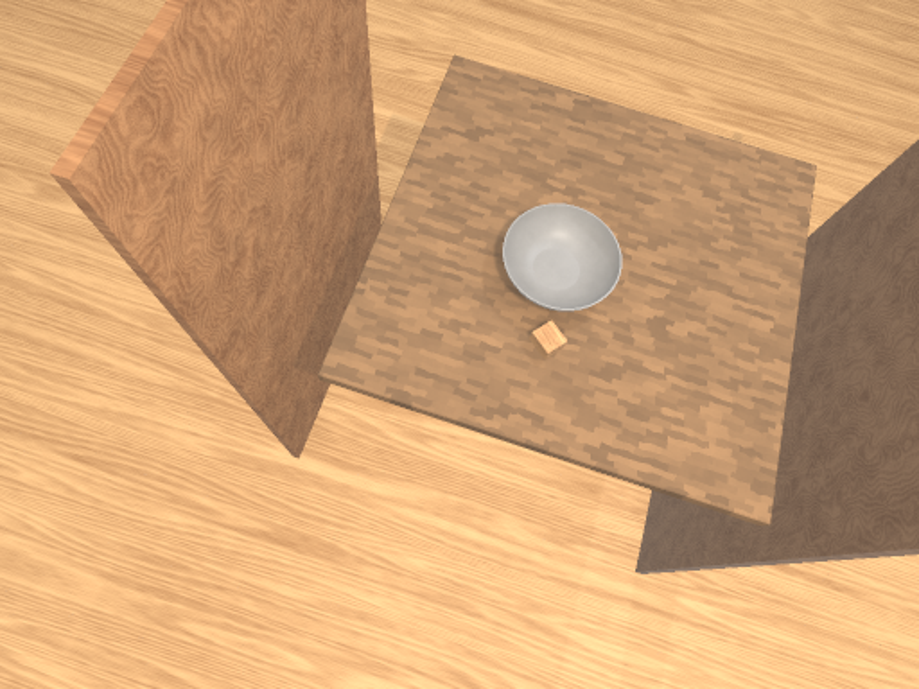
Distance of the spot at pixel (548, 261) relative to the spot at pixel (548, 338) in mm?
about 154 mm
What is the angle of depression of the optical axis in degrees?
about 69 deg
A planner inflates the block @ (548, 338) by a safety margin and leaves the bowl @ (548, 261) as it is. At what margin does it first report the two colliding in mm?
about 17 mm
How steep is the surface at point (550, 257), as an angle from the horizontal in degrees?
about 0 deg
